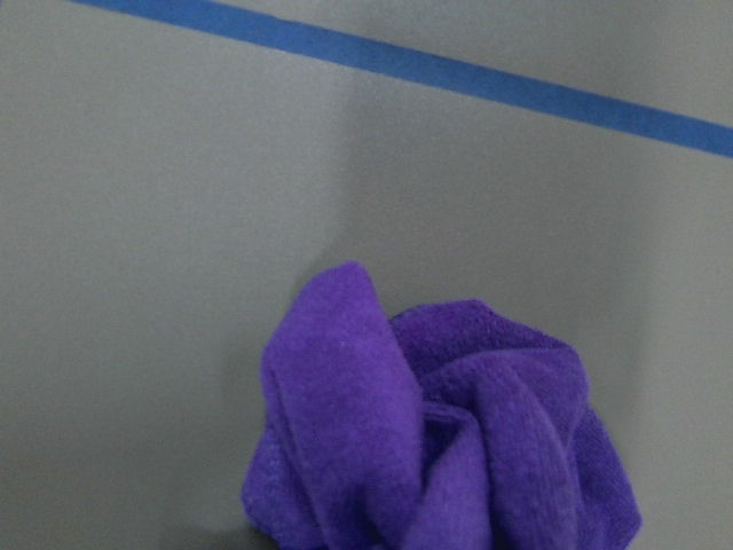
Q1. Estimate the camera's range to point (470, 142).
A1. 174 millimeters

Q2. Estimate how far from the lens point (693, 287) is.
A2. 180 millimeters

Q3. How far apart, point to point, are point (26, 201) and point (667, 379)?
A3. 217 millimeters

Q4. Guess how far point (667, 379) is from the lens.
A4. 181 millimeters

Q5. How far back from the lens is point (26, 201)?
A5. 164 millimeters

Q6. Given 290 millimeters, is point (143, 118) nearer the camera than that? Return a boolean.
A6. true

Q7. How far off is point (589, 319) from whoever took this picture?
A7. 178 millimeters

